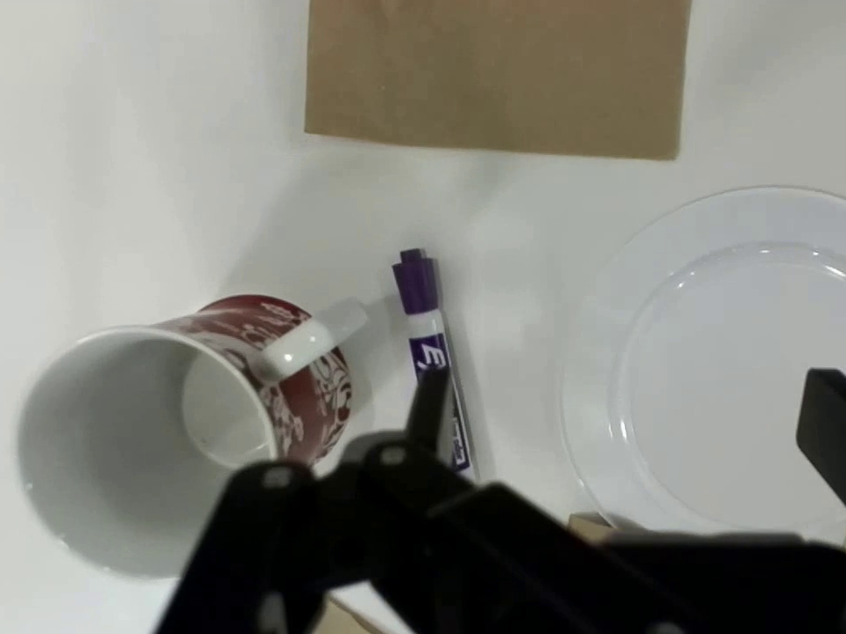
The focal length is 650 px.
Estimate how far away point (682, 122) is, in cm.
29.0
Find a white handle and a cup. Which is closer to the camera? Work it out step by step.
White handle: at (335, 322), depth ≈ 22.4 cm
Cup: at (205, 393), depth ≈ 31.0 cm
Depths: 22.4 < 31.0
Answer: white handle
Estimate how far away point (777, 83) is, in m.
0.291
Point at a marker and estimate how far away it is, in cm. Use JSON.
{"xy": [413, 271], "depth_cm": 29.2}
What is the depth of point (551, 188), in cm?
29.5
